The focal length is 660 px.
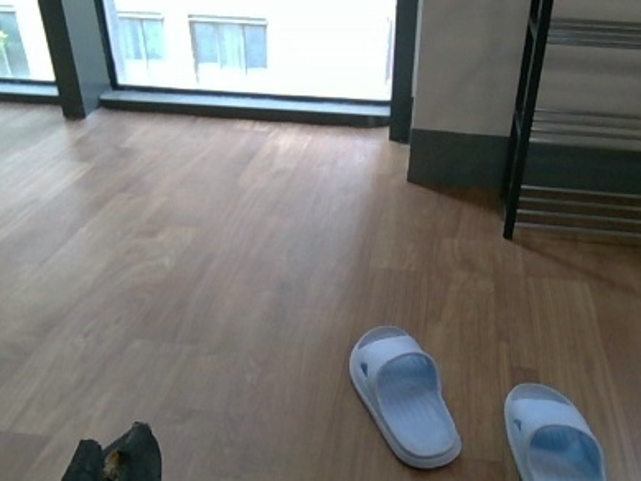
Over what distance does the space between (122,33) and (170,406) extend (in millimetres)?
1415

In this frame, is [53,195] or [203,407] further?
[53,195]

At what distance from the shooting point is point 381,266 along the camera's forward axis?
1127 millimetres

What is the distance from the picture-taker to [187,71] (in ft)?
6.442

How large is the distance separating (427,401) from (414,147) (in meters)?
0.701

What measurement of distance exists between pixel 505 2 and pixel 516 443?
2.672 ft

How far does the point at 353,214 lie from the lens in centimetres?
130.2

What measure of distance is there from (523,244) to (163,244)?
25.61 inches

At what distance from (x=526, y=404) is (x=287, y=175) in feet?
2.800

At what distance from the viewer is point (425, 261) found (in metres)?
1.137

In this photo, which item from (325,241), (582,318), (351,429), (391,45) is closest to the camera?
(351,429)

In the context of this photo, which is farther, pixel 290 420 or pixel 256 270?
pixel 256 270

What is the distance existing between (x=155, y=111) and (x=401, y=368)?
4.238 feet

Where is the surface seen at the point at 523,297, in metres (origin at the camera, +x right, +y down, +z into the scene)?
(0.323, 0.091, 1.027)

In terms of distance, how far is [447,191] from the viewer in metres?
1.377

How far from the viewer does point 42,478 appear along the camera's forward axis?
0.728 m

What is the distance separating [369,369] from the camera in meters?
0.819

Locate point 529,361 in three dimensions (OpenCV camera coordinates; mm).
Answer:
(290, 167, 884)

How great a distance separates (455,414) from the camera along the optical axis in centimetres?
80.0

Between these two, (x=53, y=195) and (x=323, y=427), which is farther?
(x=53, y=195)

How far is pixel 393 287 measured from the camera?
3.495 ft

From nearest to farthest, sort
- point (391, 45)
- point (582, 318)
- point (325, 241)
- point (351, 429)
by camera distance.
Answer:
point (351, 429)
point (582, 318)
point (325, 241)
point (391, 45)

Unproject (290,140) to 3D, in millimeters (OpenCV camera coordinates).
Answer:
(-70, -240, 1651)
